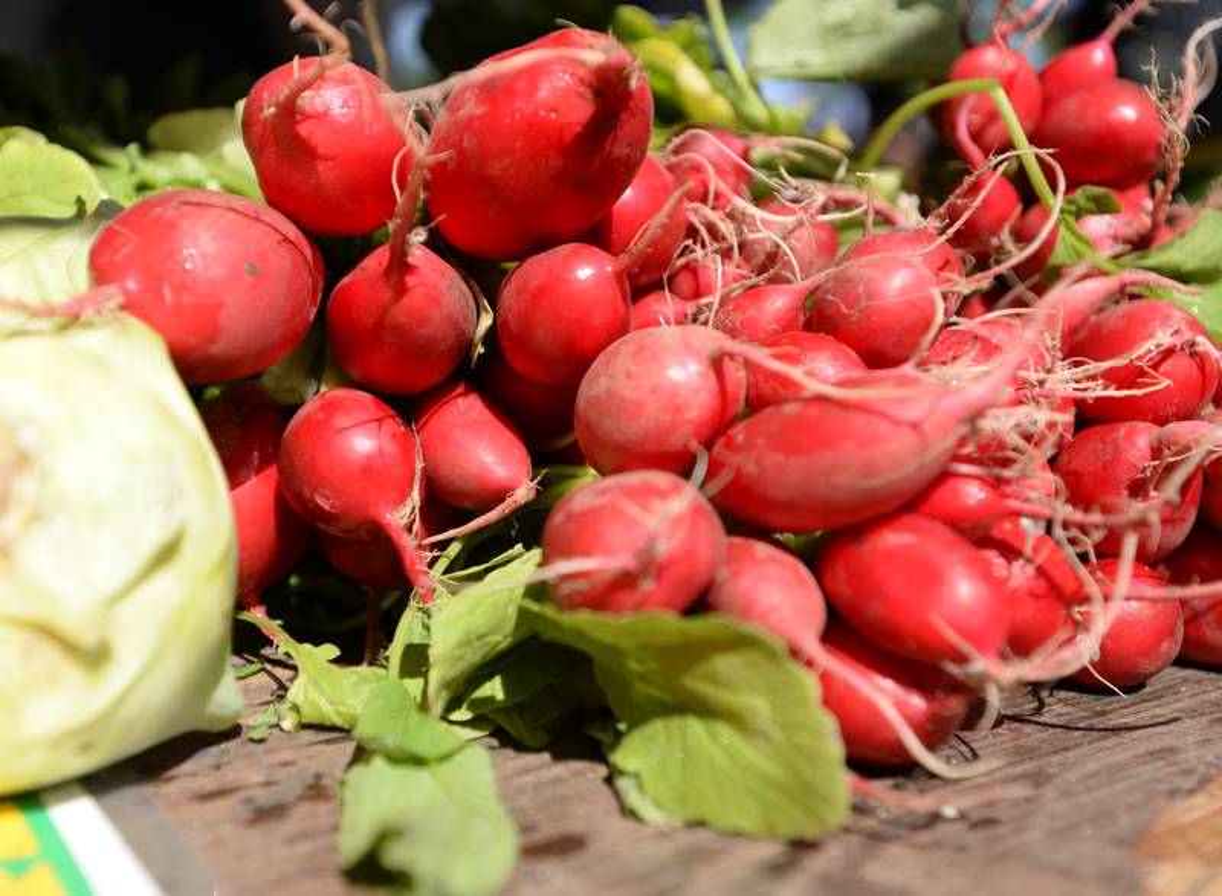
closer to camera (the green leaf at (x=712, y=721) vs the green stem at (x=952, y=93)): The green leaf.
camera range to the red radish at (x=848, y=451): 28.9 cm.
the spot at pixel (x=845, y=614) depth value: 30.1 cm.
distance from camera to the spot at pixel (x=741, y=258): 37.9 cm.
the spot at pixel (x=463, y=344) z distance from camera: 33.8 cm.
depth of the spot at pixel (x=498, y=443): 33.8 cm.
